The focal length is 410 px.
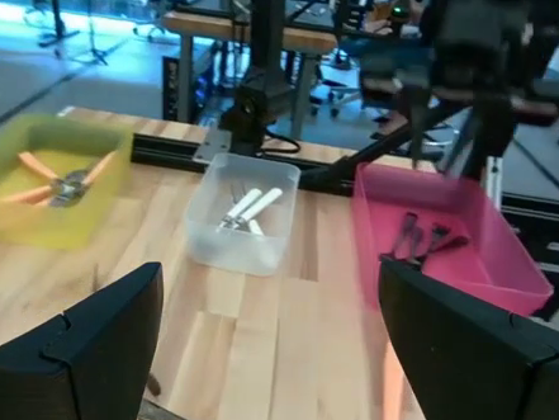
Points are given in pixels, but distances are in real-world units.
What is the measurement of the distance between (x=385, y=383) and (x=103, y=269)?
1.079 ft

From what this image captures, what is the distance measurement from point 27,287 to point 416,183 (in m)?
0.563

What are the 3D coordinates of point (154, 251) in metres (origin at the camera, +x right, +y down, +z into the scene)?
(-0.159, 0.053, 0.506)

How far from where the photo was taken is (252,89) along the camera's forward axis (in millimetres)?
592

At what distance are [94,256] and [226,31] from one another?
153.8cm

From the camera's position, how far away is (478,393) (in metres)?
0.074

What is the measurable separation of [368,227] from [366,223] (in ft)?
0.042

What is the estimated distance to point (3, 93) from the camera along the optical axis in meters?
2.797

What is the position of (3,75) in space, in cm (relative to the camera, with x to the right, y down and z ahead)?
(-222.2, -108.5, 305.5)

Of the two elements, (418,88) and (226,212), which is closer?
(418,88)

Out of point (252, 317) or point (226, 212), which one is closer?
point (252, 317)

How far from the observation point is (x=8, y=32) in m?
3.841

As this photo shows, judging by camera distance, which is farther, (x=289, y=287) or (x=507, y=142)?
(x=507, y=142)

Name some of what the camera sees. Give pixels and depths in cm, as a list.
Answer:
- red bin (446, 231): 62.8 cm

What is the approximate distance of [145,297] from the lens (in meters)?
0.086

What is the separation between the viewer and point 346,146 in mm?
2786

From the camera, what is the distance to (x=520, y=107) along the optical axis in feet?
1.319

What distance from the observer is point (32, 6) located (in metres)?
4.128
